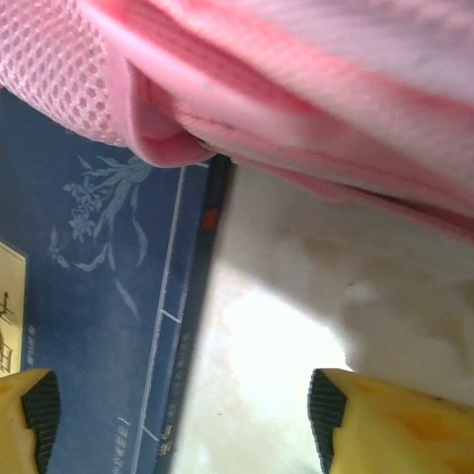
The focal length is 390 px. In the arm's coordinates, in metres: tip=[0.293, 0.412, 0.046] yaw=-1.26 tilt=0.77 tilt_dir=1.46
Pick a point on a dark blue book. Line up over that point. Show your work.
Dark blue book: pixel (96, 241)
Where the gripper would land: (257, 343)
Gap right in the picture: about -0.063 m
Gap up in the picture: about 0.026 m
Picture right, in the arm's axes = (cos(yaw), sin(yaw)) = (cos(-1.26), sin(-1.26)) = (0.306, -0.952)
Picture up, in the arm's axes = (-sin(yaw), cos(yaw)) = (0.952, 0.306)
Move = gap right * picture right + gap up * picture up = -0.063 * (0.306, -0.952) + 0.026 * (0.952, 0.306) = (0.005, 0.068) m
New position = tip + move = (0.293, 0.412) + (0.005, 0.068) = (0.298, 0.480) m
Length of the move = sqrt(0.005^2 + 0.068^2) = 0.068 m
Already lined up (within 0.02 m)? 0.068 >= 0.02, so no
